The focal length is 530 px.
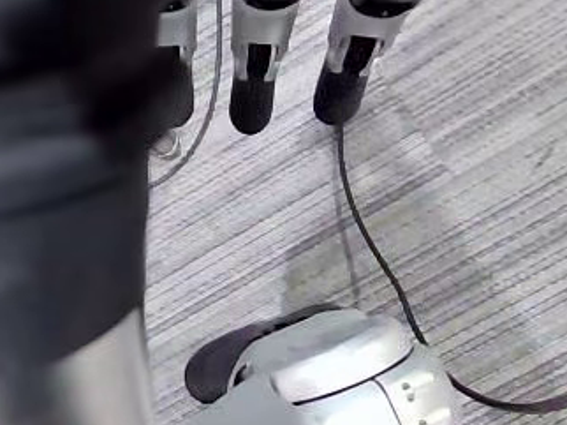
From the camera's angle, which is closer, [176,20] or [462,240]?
[176,20]

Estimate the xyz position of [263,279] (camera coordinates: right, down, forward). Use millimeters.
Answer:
(-24, 74, 599)

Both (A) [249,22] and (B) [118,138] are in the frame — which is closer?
(B) [118,138]

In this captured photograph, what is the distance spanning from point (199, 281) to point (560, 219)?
36.4cm

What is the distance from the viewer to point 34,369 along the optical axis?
0.219 ft

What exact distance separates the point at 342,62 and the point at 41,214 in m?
0.13

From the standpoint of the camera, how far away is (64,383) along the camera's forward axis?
70 mm

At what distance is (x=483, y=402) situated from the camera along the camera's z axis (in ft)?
1.91

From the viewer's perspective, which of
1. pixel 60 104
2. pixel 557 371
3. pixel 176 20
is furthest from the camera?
pixel 557 371

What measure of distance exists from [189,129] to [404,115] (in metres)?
0.23

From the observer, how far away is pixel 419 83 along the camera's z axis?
625 mm

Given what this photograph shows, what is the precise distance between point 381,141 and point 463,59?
12.0 cm

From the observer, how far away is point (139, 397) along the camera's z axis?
8.2cm

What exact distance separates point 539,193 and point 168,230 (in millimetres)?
380

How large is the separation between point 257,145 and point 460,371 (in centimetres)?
30.7

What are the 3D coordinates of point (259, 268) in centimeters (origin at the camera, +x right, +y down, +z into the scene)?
(-2.8, 6.3, 60.0)

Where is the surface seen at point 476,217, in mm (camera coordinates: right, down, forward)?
(188, 6, 607)

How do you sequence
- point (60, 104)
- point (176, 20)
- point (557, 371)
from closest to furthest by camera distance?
point (60, 104) < point (176, 20) < point (557, 371)

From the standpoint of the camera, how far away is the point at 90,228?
2.48 inches

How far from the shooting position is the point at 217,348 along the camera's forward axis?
1.805 ft

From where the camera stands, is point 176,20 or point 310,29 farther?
point 310,29

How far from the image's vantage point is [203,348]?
569 millimetres

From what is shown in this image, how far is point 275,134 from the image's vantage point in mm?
620
